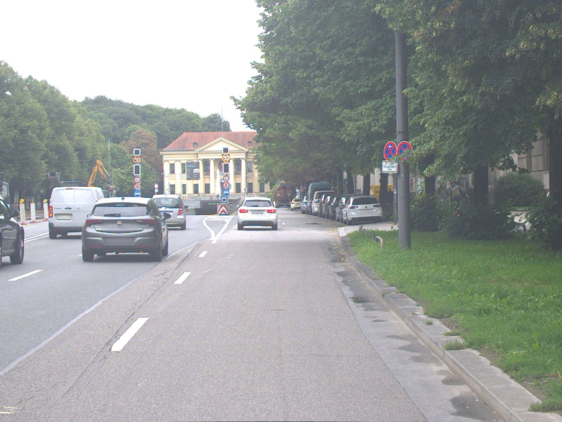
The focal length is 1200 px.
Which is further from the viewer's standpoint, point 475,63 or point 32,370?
point 475,63

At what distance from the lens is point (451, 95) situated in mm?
20259

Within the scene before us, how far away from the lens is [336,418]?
8.14 m

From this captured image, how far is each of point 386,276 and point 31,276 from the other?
6657 millimetres

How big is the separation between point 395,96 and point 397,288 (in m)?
11.2

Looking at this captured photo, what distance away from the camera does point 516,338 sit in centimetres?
1097

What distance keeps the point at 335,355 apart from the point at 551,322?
2.27 m

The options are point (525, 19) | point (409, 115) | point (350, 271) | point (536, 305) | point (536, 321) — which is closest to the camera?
point (536, 321)

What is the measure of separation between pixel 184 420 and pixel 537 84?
10.7 metres

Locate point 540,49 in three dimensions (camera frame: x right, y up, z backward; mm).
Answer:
(3099, 1914, -14415)

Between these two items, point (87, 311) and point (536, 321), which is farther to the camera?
point (87, 311)

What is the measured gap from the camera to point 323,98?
32341 mm

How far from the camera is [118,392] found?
927 cm

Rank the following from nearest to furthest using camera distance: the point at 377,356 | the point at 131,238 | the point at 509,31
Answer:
1. the point at 377,356
2. the point at 509,31
3. the point at 131,238

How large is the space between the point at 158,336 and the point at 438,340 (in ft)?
10.2

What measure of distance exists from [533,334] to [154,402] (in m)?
3.86

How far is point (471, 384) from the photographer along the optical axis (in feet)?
31.6

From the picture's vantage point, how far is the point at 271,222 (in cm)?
5213

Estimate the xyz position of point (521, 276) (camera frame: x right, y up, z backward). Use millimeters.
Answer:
(3460, -944, -17394)

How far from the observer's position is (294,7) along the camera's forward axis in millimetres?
30374

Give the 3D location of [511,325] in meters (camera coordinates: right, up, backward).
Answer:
(2.31, -1.14, -12.09)

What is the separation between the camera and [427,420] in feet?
27.0

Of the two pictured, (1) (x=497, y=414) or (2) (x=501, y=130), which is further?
(2) (x=501, y=130)
